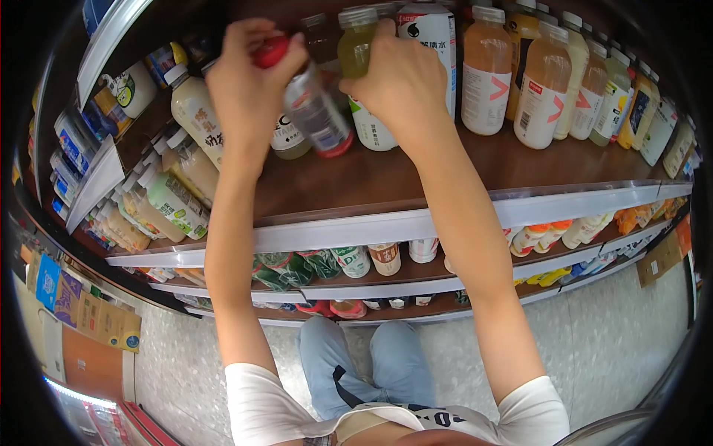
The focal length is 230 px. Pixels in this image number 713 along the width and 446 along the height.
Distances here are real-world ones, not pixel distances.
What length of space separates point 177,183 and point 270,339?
934 millimetres

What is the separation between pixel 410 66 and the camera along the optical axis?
0.143 metres

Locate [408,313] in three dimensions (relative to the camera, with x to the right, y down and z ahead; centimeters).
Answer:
(18.4, 34.3, 79.3)

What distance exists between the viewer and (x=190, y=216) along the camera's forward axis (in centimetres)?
32.5

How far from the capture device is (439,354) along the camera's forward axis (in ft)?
2.621

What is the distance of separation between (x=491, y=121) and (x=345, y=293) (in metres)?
0.511

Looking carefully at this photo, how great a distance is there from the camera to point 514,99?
247 mm

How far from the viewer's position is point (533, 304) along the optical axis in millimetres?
800

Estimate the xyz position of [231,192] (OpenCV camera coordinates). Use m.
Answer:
(-0.113, -0.026, 0.179)

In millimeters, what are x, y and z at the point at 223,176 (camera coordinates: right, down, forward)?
(-122, -41, 177)

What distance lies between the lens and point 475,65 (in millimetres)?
208

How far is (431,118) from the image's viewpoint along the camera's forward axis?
14.6 centimetres

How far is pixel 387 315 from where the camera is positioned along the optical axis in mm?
796

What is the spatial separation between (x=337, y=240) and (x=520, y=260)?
509mm

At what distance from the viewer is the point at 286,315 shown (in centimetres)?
87.2
